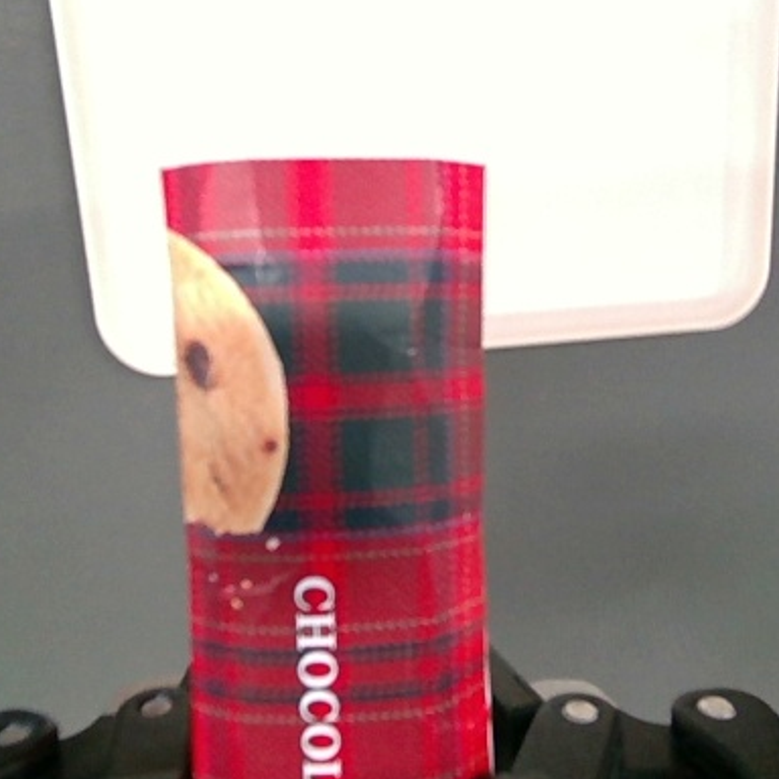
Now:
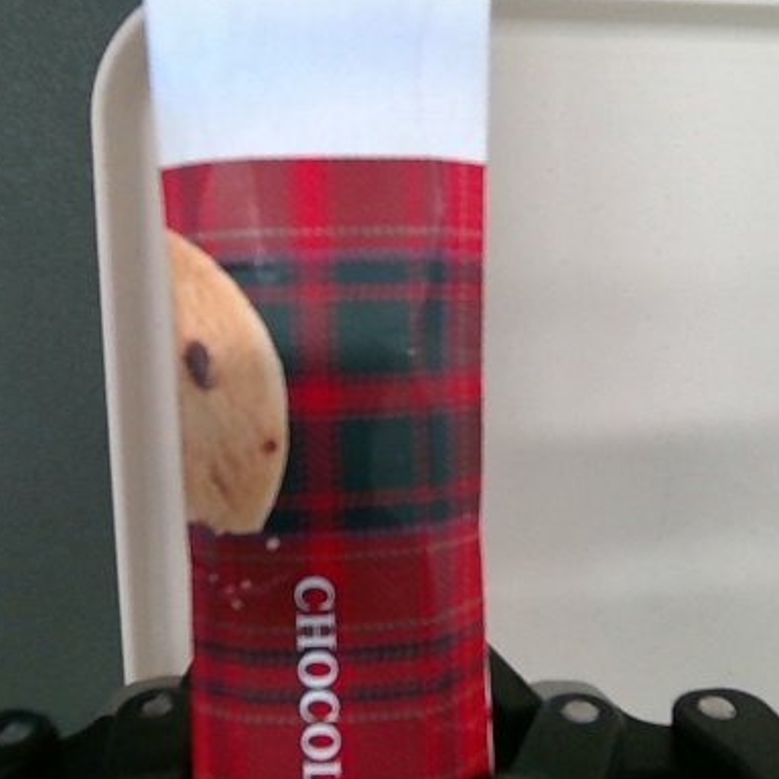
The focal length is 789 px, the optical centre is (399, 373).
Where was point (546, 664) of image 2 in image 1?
hidden
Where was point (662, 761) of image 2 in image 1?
on the gripper
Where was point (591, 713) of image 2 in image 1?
on the gripper
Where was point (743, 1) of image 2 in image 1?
out of view
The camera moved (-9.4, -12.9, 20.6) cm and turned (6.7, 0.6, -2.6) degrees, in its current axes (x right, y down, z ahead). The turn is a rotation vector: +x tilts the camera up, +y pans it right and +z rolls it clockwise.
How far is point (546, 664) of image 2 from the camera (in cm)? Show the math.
In image 1: hidden, so can't triangulate
Depth ≈ 23.5 cm
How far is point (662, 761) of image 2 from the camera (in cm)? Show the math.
In image 1: it moves with the camera, so can't triangulate
Depth ≈ 9.9 cm
